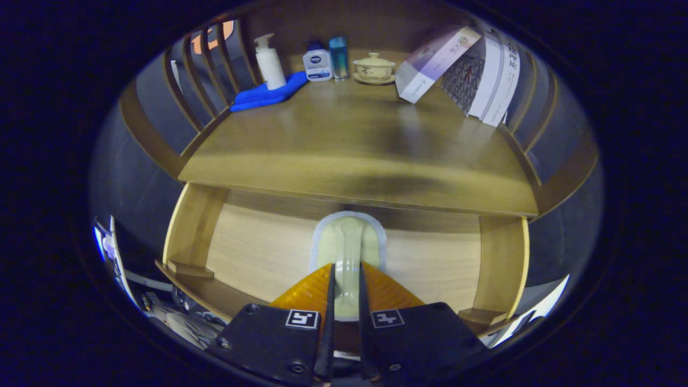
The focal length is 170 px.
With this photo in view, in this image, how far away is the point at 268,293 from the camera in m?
0.186

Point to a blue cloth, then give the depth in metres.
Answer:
(266, 94), 0.244 metres

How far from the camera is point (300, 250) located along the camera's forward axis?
0.220 meters

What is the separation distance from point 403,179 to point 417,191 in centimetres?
1.8

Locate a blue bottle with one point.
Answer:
(339, 57)

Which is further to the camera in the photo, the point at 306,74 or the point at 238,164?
the point at 306,74

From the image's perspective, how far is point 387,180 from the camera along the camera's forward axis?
0.482 feet

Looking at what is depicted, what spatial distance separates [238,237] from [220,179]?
0.124 m

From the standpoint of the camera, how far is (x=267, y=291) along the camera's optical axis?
18.8 cm

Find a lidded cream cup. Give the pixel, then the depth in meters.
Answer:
[373, 67], 0.225 meters

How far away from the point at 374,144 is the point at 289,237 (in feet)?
0.595

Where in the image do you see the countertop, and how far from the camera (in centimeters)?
(349,145), 17.3 centimeters

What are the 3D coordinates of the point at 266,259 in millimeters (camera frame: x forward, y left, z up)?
(214, 119, -106)

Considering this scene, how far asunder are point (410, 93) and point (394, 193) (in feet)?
0.643

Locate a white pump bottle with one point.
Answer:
(269,62)

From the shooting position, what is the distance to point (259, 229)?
0.783 ft

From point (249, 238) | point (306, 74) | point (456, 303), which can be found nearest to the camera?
point (456, 303)

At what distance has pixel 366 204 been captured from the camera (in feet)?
0.461

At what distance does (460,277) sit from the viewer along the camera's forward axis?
180 millimetres

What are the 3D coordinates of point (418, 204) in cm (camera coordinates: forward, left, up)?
(13.3, -5.7, -0.8)

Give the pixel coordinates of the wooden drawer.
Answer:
(193, 231)

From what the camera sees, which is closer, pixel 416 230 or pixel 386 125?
pixel 386 125

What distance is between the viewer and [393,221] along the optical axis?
23.1 cm
